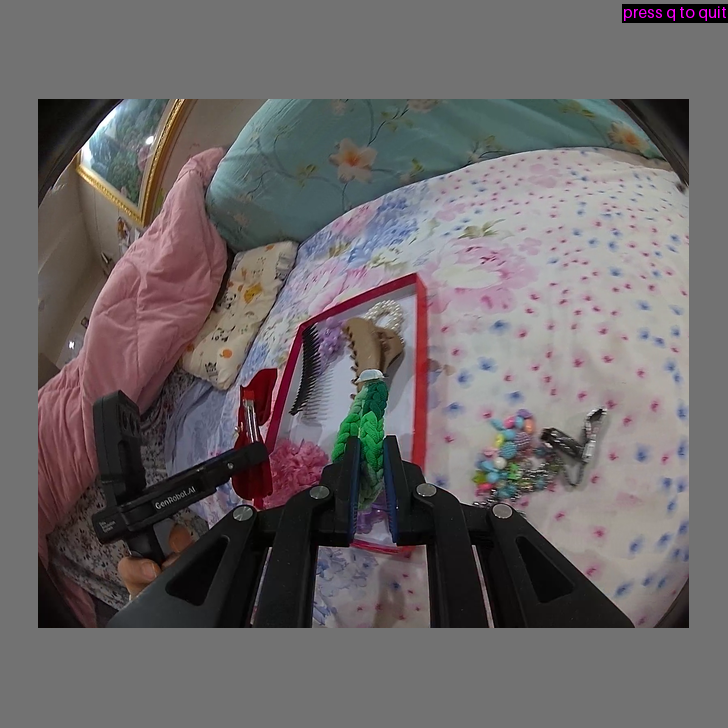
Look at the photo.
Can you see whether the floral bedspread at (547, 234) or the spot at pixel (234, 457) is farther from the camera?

The floral bedspread at (547, 234).

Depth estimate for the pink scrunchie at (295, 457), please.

24.7 cm.

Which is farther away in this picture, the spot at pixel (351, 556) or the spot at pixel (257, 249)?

The spot at pixel (257, 249).

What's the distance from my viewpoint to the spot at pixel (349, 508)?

6.9 cm.

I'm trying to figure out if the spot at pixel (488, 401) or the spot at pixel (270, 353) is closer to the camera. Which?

The spot at pixel (488, 401).

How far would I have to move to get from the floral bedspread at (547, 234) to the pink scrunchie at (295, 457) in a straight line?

40.4 cm.

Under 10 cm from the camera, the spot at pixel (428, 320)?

No.

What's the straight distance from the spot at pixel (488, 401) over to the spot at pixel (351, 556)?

18.9 cm.

